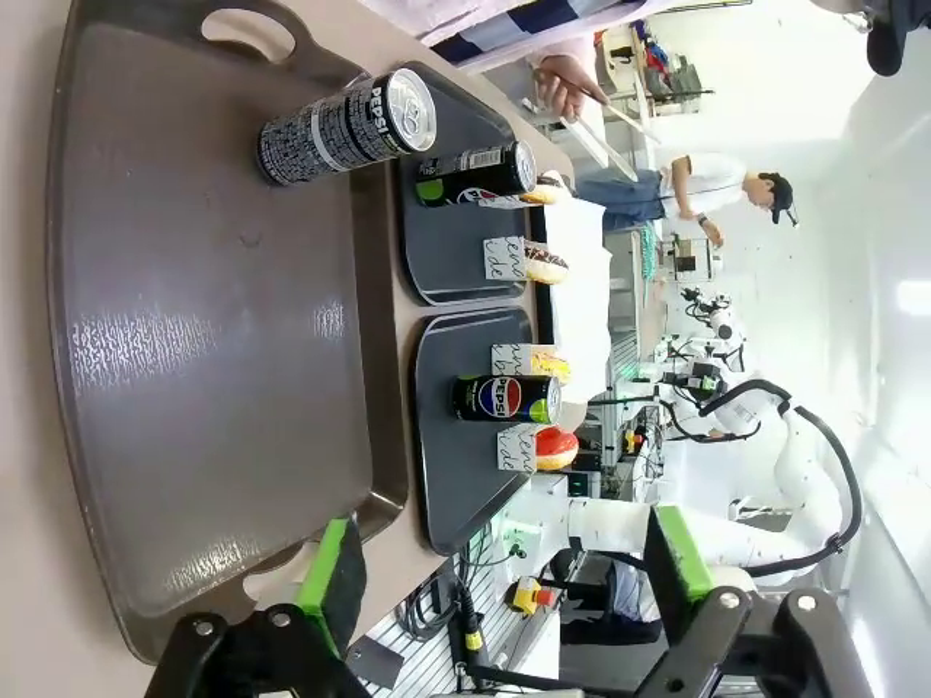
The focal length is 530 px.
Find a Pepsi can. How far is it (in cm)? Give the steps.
Location: (483, 399)
Opposite edges: (452, 395), (560, 401)
Size in the image = √((560 - 452)² + (401 - 395)²) = 108 px
Actual size ≈ 11.7 cm
Distance from the camera = focal length × actual size / size in the image = 530 × 11.7 / 108 = 57.4 cm
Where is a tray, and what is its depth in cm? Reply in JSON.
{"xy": [221, 388], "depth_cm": 30.6}
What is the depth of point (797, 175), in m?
3.232
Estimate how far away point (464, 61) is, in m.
0.647
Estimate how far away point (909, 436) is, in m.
2.394
